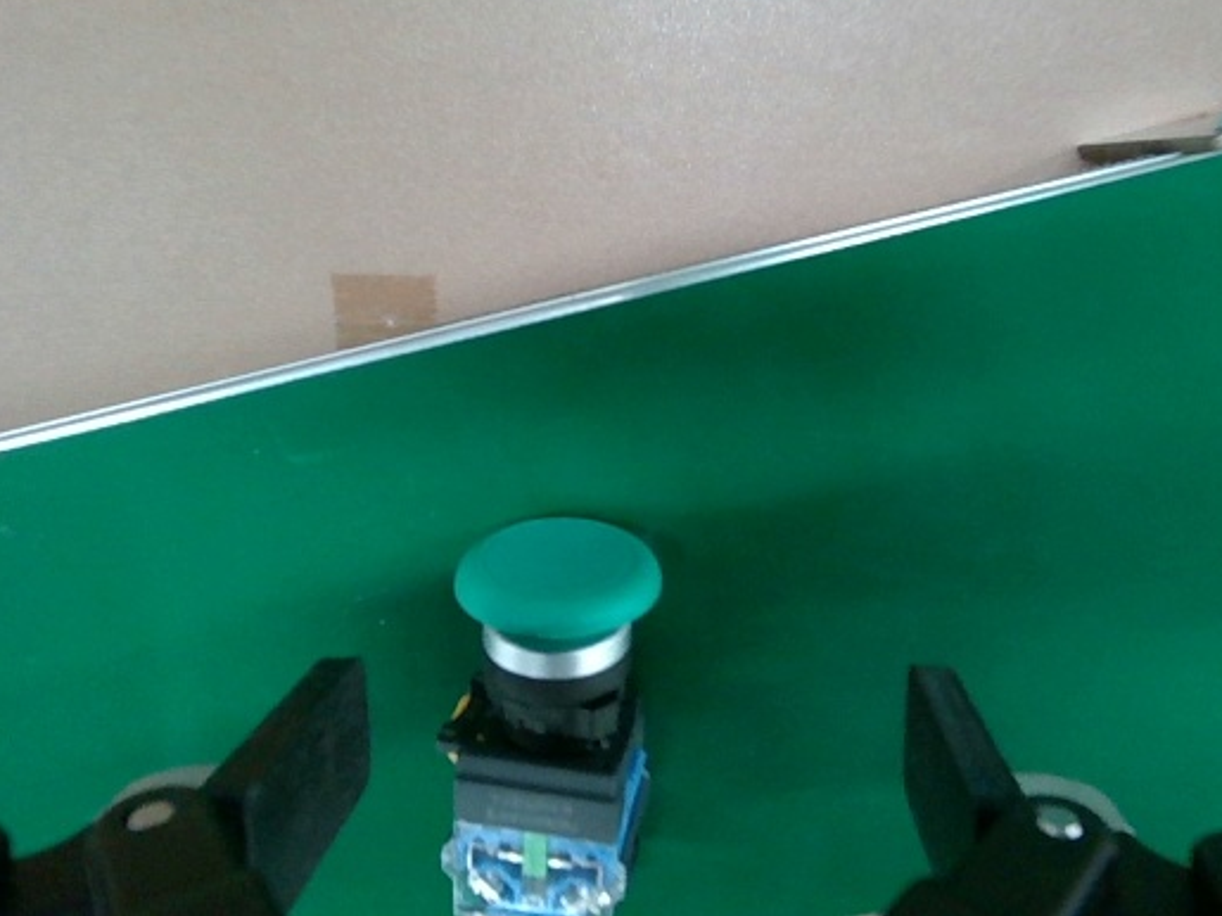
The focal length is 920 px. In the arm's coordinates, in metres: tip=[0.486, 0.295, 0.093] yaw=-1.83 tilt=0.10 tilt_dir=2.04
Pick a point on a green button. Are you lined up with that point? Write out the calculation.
Green button: pixel (554, 584)
Where the gripper would land: (663, 614)
Offset right in the image ≈ -0.019 m
Offset up in the image ≈ 0.015 m
Image right, in the arm's axes = (cos(yaw), sin(yaw)) = (cos(-1.83), sin(-1.83)) = (-0.256, -0.967)
Image up, in the arm's axes = (-sin(yaw), cos(yaw)) = (0.967, -0.256)
Move = offset right · image right + offset up · image up = -0.019 · (-0.256, -0.967) + 0.015 · (0.967, -0.256) = (0.019, 0.015) m
New position = tip + move = (0.486, 0.295) + (0.019, 0.015) = (0.505, 0.310) m
Distance to move = √(0.019² + 0.015²) = 0.024 m
Lined up (within 0.02 m)? 0.024 ≥ 0.02, so no
